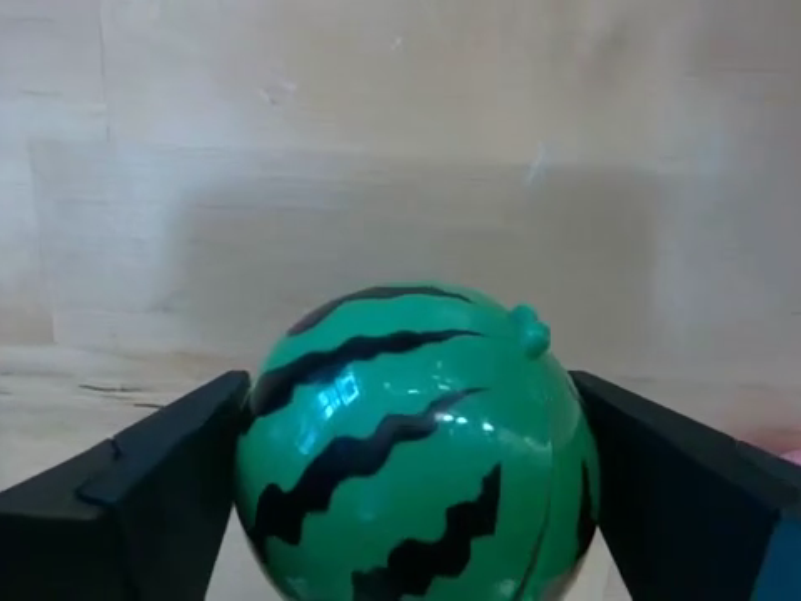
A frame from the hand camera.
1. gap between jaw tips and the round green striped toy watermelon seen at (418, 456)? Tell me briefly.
Something like 3.9 centimeters.
